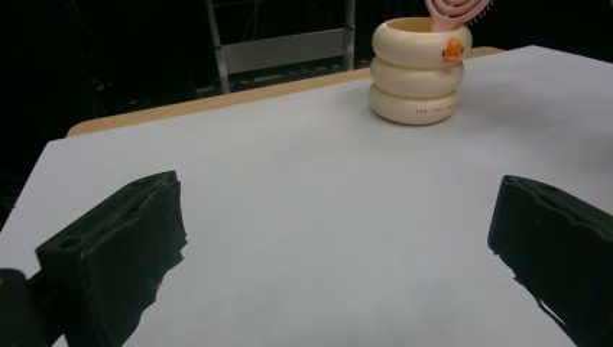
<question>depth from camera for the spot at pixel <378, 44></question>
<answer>I'd say 13.0 in.</answer>
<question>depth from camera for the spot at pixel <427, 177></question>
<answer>I'd say 10.9 in.</answer>
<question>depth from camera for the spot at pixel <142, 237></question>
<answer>I'd say 2.7 in.</answer>
